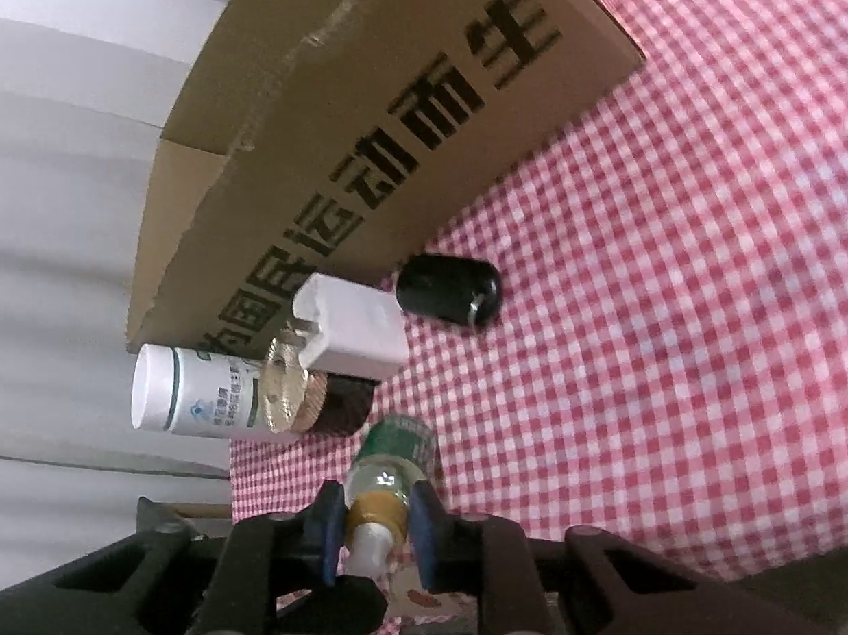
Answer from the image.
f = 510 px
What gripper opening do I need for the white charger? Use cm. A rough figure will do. 5
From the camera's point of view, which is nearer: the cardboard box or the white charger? cardboard box
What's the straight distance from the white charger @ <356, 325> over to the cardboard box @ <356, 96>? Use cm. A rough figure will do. 11
